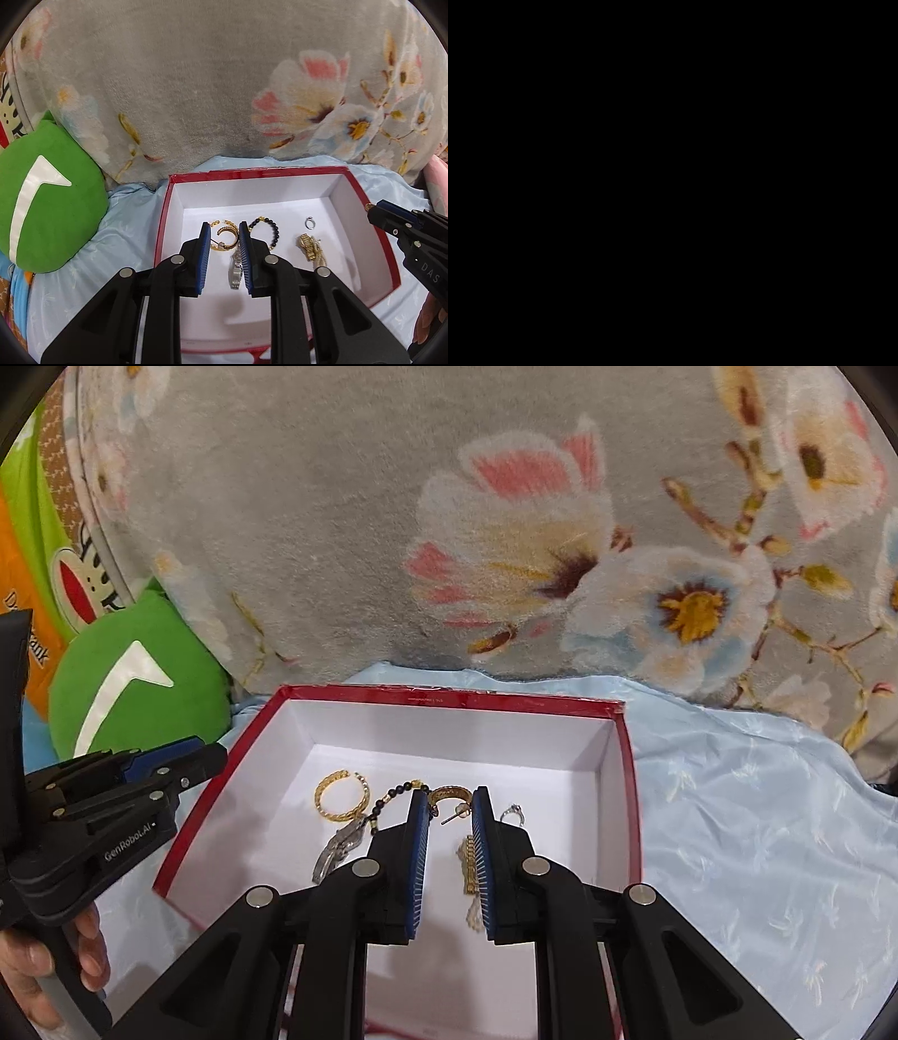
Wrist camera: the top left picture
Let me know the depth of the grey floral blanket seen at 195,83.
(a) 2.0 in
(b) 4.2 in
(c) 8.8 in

(c)

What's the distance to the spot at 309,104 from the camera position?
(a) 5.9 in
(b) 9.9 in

(b)

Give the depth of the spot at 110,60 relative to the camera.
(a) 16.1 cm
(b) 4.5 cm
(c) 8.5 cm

(a)

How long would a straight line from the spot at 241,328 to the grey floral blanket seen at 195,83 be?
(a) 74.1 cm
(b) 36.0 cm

(b)

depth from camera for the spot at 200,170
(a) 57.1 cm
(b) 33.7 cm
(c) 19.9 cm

(b)

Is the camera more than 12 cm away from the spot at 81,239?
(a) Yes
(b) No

(a)

